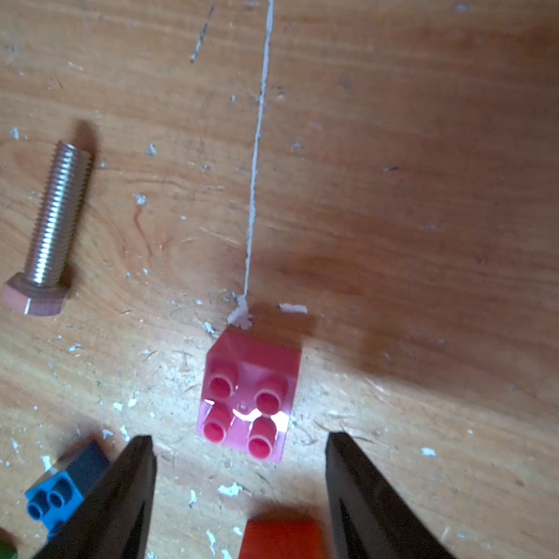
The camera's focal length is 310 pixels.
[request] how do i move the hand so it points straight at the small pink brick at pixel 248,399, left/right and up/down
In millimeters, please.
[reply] right: 2 and up: 9
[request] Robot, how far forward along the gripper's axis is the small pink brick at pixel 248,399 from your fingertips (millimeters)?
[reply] 11
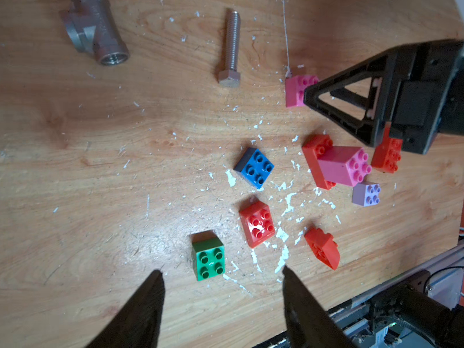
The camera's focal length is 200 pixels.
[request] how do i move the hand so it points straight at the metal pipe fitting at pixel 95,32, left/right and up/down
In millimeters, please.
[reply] left: 91 and up: 107
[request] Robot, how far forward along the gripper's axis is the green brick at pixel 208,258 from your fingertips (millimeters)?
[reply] 79
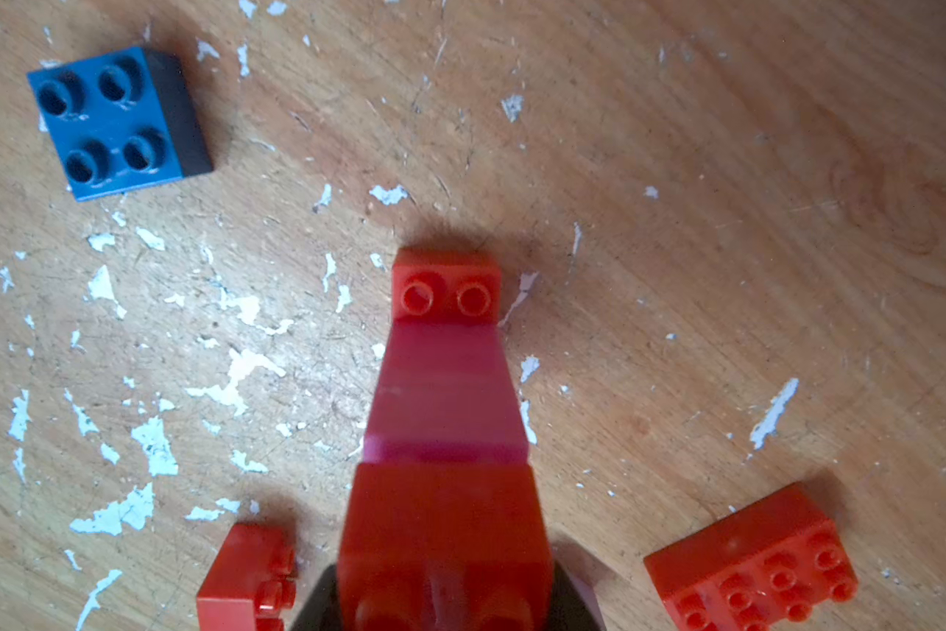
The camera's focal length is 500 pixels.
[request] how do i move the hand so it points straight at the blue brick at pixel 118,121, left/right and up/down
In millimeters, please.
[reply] left: 87 and up: 70
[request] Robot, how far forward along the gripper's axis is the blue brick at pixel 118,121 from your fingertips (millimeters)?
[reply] 75
